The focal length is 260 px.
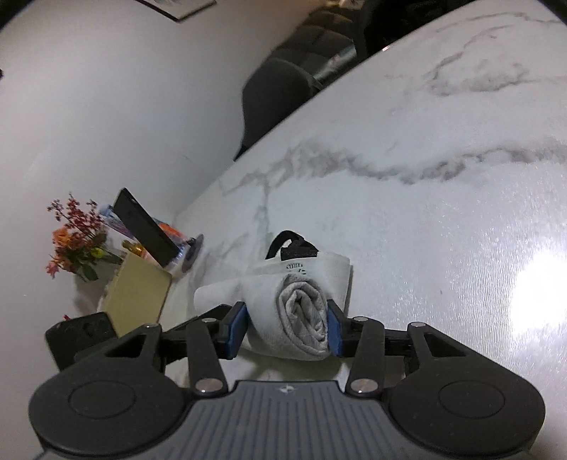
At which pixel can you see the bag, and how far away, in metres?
[335,272], 0.147 metres

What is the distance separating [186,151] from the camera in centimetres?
102.9

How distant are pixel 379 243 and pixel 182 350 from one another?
13.1cm

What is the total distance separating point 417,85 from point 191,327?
0.28 meters

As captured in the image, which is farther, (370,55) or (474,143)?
(370,55)

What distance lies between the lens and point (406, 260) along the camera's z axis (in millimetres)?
140

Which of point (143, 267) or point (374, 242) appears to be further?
point (143, 267)

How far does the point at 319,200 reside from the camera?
24.3 cm

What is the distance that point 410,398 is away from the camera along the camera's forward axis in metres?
0.05

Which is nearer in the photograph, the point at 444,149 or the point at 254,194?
the point at 444,149

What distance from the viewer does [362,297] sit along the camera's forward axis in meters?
0.15

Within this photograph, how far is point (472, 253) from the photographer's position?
0.357ft

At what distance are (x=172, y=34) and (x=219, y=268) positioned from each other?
149.1 cm

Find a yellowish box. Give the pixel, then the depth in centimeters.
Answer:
(138,294), 47.4 centimeters

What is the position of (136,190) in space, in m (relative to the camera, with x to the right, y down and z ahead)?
(-0.563, -0.206, 0.875)

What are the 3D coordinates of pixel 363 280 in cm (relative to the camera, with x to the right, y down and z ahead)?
(4.9, 2.2, 15.9)

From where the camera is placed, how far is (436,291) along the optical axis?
117mm

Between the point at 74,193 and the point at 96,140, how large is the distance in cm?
23.4

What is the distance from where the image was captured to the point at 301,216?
0.26 m

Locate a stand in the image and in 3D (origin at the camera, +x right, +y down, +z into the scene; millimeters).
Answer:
[145, 226], at (-252, -32, 429)
